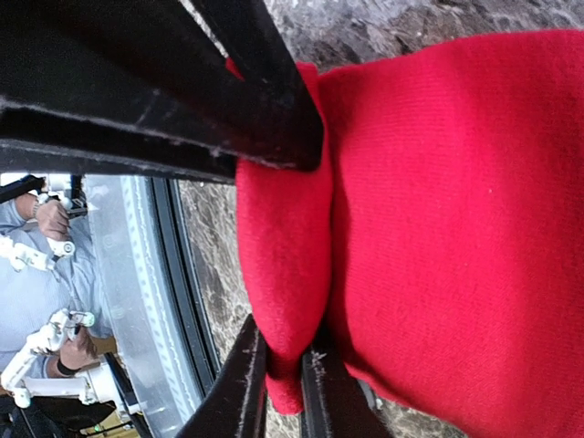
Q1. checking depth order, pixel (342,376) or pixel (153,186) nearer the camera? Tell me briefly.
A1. Pixel (342,376) sits closer.

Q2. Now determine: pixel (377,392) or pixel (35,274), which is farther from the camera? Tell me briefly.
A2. Farther: pixel (35,274)

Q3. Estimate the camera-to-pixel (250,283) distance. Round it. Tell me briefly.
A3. Estimated at 7 cm.

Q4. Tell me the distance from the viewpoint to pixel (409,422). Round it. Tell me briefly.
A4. Approximately 7 cm.

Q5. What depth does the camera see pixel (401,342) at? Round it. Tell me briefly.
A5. Depth: 6 cm.

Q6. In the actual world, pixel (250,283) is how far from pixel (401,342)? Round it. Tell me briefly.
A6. 4 cm

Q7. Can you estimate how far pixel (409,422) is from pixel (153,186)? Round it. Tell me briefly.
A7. About 19 cm apart.

